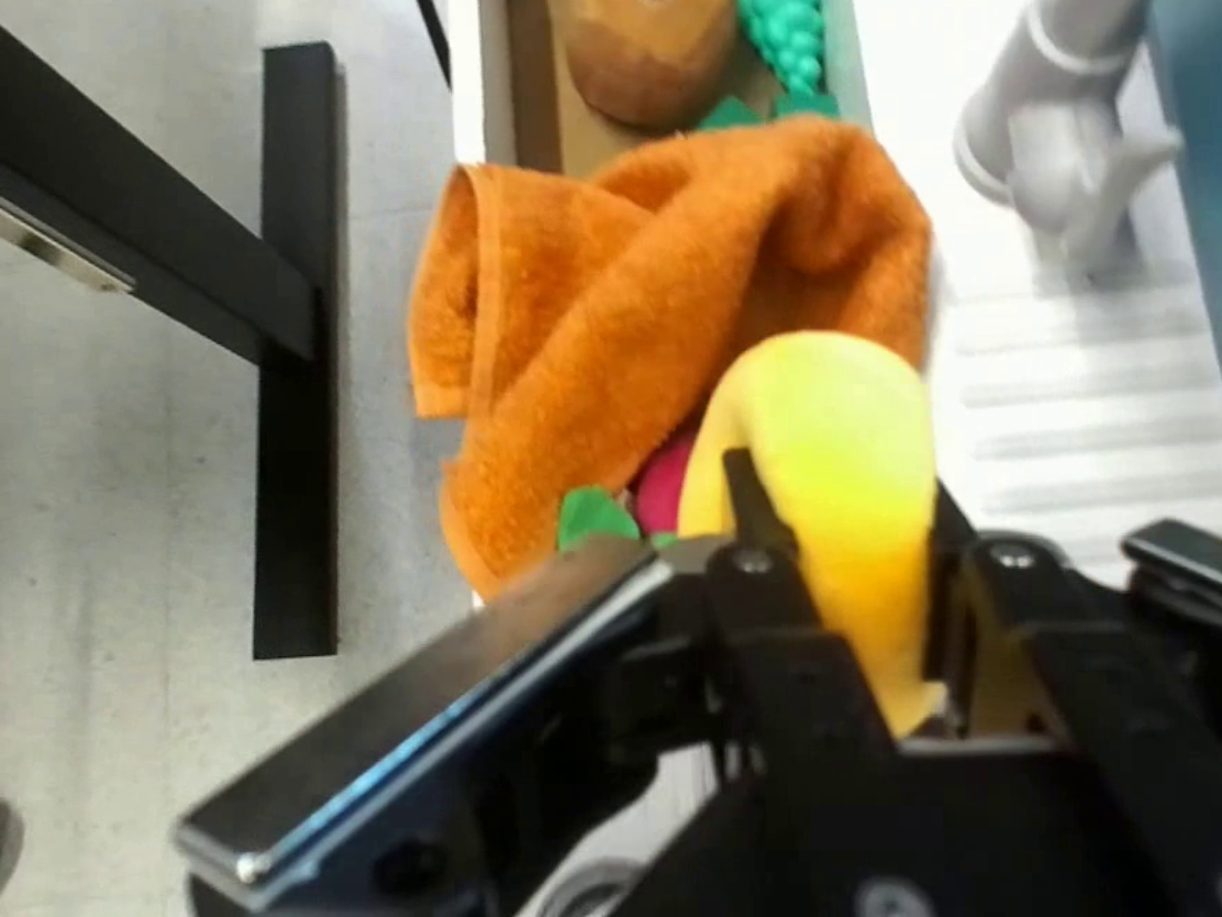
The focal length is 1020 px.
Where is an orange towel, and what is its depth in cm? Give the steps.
Position in the image: (599, 287)
Edge pixels: (418, 413), (887, 157)
Size in pixels = √((887 − 418)² + (413 − 157)²) = 534 px
True size ≈ 18.9 cm
Depth = focal length × true size / size in pixels = 1020 × 18.9 / 534 = 36.1 cm
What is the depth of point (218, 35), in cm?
114.1
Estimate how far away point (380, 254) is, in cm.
108.6
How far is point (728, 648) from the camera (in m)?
0.103
